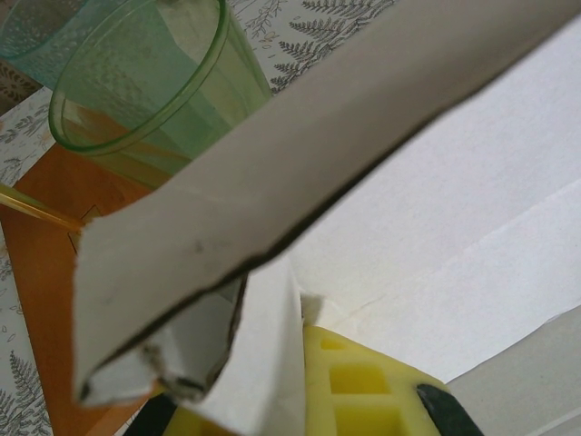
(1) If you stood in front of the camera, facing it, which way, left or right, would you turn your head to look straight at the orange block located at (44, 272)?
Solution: right
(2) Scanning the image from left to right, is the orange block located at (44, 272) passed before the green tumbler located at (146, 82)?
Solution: yes
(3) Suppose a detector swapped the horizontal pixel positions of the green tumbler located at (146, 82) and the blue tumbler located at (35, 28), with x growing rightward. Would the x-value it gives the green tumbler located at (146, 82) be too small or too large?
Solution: too small
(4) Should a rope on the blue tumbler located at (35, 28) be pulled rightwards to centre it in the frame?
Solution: yes
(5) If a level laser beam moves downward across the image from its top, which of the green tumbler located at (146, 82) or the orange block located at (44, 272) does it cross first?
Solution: the green tumbler
